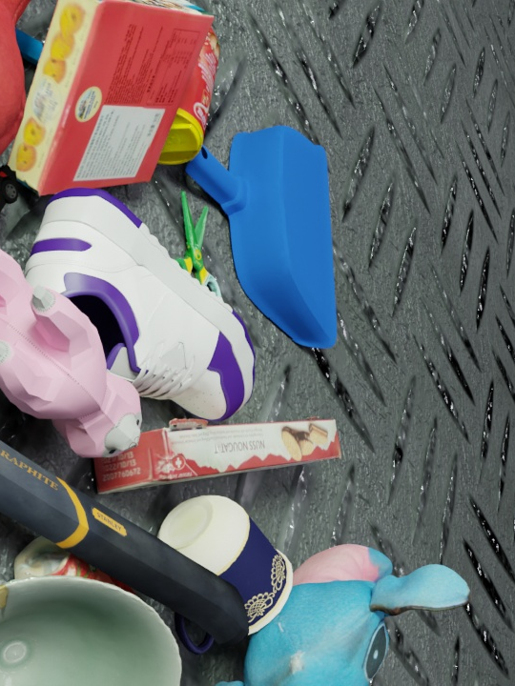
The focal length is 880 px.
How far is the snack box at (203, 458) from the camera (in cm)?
73.5
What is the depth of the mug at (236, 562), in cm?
67.6
